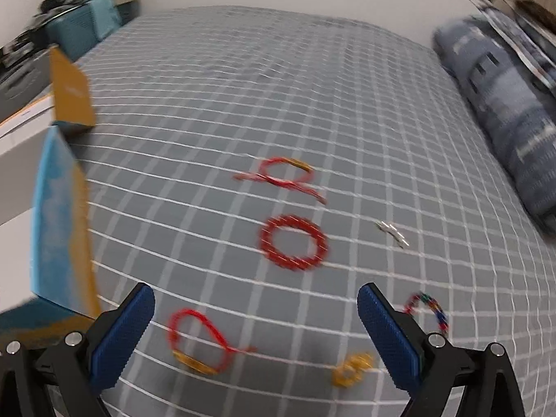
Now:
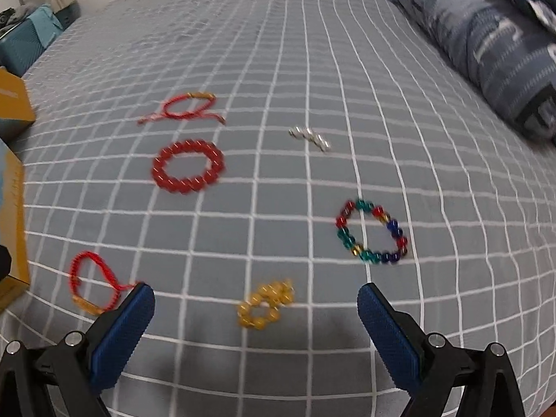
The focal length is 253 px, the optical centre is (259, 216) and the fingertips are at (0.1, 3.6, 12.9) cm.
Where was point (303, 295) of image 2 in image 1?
[378, 363]
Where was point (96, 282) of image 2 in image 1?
[202, 341]
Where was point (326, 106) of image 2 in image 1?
[402, 200]
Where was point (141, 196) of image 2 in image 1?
[247, 262]
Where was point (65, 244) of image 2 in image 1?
[157, 294]
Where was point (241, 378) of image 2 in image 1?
out of view
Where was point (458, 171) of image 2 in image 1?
[489, 270]
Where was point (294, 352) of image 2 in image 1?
[367, 403]
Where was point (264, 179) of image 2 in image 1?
[359, 268]
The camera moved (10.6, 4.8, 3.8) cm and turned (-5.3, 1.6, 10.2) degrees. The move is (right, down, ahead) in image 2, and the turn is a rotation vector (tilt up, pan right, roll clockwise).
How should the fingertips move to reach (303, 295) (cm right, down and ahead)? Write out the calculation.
In image 1: (378, 363)
Lens distortion: too large to triangulate
Estimated depth ≈ 18.3 cm
Right of the camera ≈ 3.4 cm
Down from the camera ≈ 6.0 cm
Offset = (right, down, depth) − fingertips = (3.4, 6.0, 18.3) − (0.1, 3.6, 12.9) = (3.3, 2.4, 5.4) cm
Is that point where the fingertips would close? no
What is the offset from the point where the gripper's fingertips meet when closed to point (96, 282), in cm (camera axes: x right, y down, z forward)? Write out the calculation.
In image 1: (202, 341)
Lens distortion: too large to triangulate
Estimated depth ≈ 18.8 cm
Right of the camera ≈ -14.7 cm
Down from the camera ≈ 6.0 cm
Offset = (right, down, depth) − fingertips = (-14.7, 6.0, 18.8) − (0.1, 3.6, 12.9) = (-14.8, 2.4, 5.9) cm
Is that point where the fingertips would close? no
